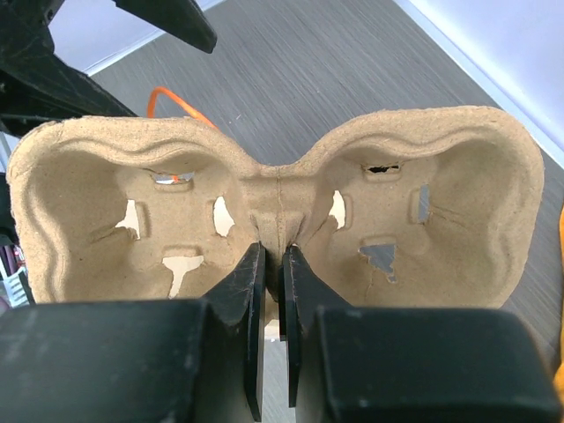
- Find the distance between the beige pulp cup carrier at 278,203 and the camera.
- The beige pulp cup carrier at 278,203 sits about 13.3 centimetres away.
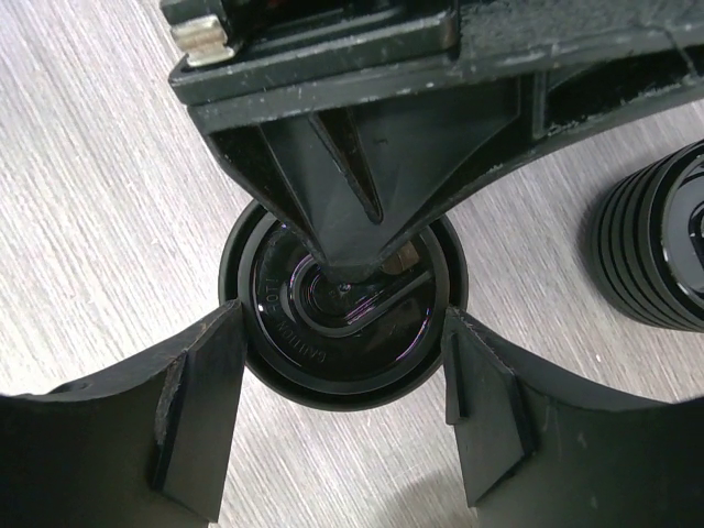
- Find the distance between the lid at 298,351 and the camera.
- The lid at 298,351 sits about 14.1 centimetres away.
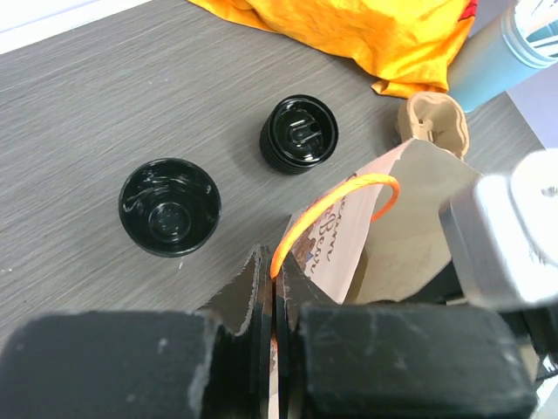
- Find the distance between point 176,240 and the camera.
- Point 176,240 sits about 39.2 centimetres away.
